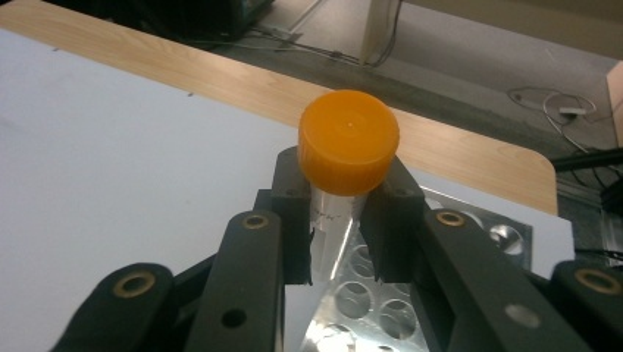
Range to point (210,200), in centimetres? 27.9 centimetres.
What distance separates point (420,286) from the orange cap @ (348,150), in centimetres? 3.8 centimetres.
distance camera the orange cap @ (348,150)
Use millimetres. 59 millimetres.
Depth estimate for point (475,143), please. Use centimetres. 36.3 centimetres.
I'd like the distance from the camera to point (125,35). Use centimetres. 45.8 centimetres.
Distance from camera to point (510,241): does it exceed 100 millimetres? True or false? True.
